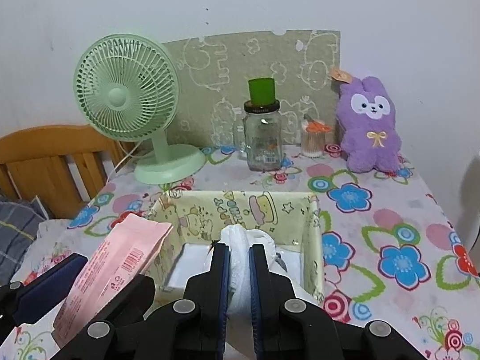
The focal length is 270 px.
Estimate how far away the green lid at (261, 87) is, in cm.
52.1
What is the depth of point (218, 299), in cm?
8.4
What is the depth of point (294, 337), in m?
0.070
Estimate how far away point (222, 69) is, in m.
0.611
